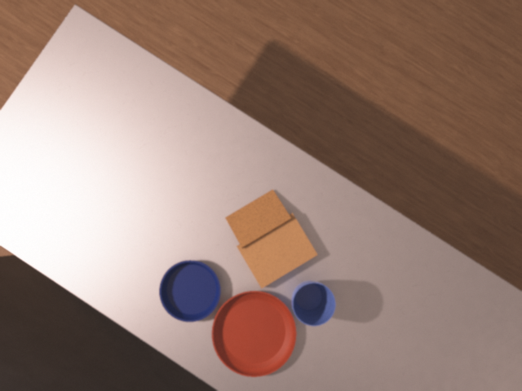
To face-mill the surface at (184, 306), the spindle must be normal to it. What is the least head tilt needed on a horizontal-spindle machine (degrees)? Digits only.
90

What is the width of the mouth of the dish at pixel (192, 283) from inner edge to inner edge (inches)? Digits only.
4.7

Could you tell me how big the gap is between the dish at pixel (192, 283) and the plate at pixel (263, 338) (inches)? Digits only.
0.3

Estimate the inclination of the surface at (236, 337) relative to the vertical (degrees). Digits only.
90

